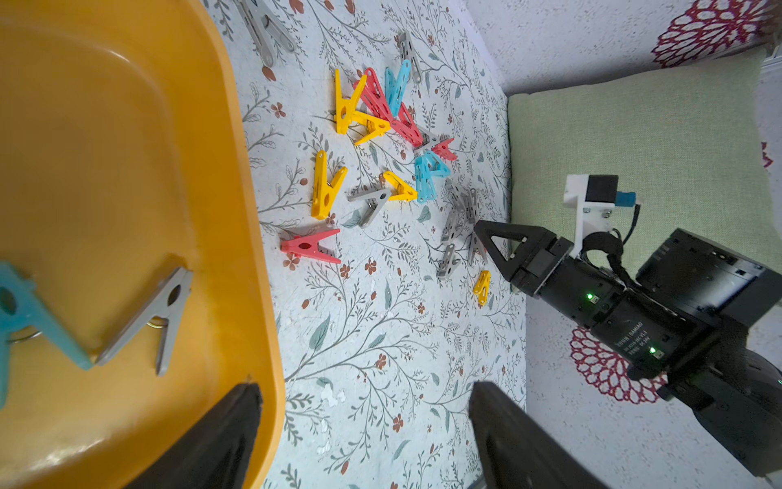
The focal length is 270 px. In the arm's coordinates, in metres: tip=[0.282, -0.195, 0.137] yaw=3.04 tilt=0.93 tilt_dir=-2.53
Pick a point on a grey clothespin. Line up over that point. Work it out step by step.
Grey clothespin: pixel (161, 305)
Going straight down, the gripper lands at: (276, 353)
Offset right in the image ≈ -0.043 m
Offset up in the image ≈ 0.023 m
Image right, in the arm's axes = (cos(yaw), sin(yaw)) = (cos(3.04), sin(3.04)) = (-0.995, 0.101)
Image up, in the arm's axes = (-sin(yaw), cos(yaw)) = (-0.101, -0.995)
Move = offset right · image right + offset up · image up = -0.043 · (-0.995, 0.101) + 0.023 · (-0.101, -0.995) = (0.040, -0.027) m
New position = tip + move = (0.282, -0.195) + (0.040, -0.027) = (0.322, -0.222) m
Length of the move = √(0.040² + (-0.027)²) = 0.048 m
Lined up already (within 0.02 m)? 0.048 ≥ 0.02, so no
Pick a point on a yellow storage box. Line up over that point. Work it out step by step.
Yellow storage box: pixel (236, 169)
Going straight down, the gripper lands at: (276, 353)
Offset right in the image ≈ -0.021 m
Offset up in the image ≈ 0.089 m
Image right, in the arm's axes = (cos(yaw), sin(yaw)) = (cos(3.04), sin(3.04)) = (-0.995, 0.101)
Image up, in the arm's axes = (-sin(yaw), cos(yaw)) = (-0.101, -0.995)
Move = offset right · image right + offset up · image up = -0.021 · (-0.995, 0.101) + 0.089 · (-0.101, -0.995) = (0.012, -0.091) m
New position = tip + move = (0.282, -0.195) + (0.012, -0.091) = (0.294, -0.286) m
Length of the move = √(0.012² + (-0.091)²) = 0.092 m
Lined up already (within 0.02 m)? 0.092 ≥ 0.02, so no
